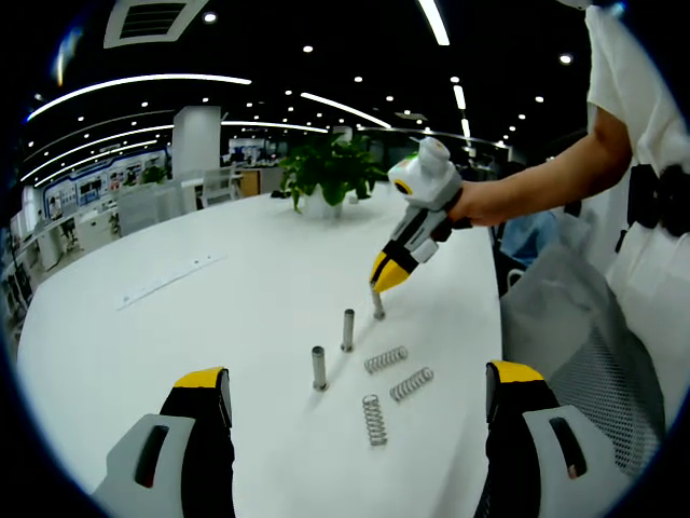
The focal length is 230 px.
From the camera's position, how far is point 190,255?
0.47m

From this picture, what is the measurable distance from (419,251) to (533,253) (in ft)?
3.63

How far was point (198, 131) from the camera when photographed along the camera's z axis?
385.5 centimetres

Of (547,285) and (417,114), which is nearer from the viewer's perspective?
(547,285)

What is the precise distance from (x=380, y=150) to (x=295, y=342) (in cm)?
600.8

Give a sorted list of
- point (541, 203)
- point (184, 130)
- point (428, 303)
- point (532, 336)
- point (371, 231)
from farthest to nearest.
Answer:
point (184, 130) > point (371, 231) > point (428, 303) > point (532, 336) > point (541, 203)

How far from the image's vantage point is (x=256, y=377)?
0.707ft

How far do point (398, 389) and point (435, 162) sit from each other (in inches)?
10.00

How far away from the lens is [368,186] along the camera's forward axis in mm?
826

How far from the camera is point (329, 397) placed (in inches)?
8.05

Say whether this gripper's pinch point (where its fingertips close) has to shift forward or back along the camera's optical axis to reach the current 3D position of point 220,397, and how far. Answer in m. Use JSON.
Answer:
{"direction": "back", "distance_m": 0.048}

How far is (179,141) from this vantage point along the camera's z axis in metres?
3.60

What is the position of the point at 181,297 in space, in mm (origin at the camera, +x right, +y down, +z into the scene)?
(-309, 61, 322)

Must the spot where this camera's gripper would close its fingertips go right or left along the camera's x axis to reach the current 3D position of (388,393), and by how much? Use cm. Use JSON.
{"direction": "right", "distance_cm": 3.4}

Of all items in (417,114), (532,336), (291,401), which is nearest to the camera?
(291,401)

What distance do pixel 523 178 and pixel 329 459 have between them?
0.38 m

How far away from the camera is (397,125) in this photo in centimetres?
537.7

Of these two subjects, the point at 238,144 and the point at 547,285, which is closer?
the point at 547,285

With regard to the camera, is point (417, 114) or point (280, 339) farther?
point (417, 114)

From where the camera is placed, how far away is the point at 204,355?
226mm

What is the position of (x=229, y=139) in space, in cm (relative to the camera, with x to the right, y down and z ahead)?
(-345.3, -342.3, 497.7)

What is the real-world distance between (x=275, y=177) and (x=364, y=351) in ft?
17.46

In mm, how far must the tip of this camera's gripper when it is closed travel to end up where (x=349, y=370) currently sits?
140

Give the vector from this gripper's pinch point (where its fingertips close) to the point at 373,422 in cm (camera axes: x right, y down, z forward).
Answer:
(1.6, 9.4, 6.4)

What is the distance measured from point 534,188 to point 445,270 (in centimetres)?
29.2

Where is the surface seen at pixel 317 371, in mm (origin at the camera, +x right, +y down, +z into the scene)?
(-34, 103, 198)

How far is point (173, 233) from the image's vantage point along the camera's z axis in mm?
609
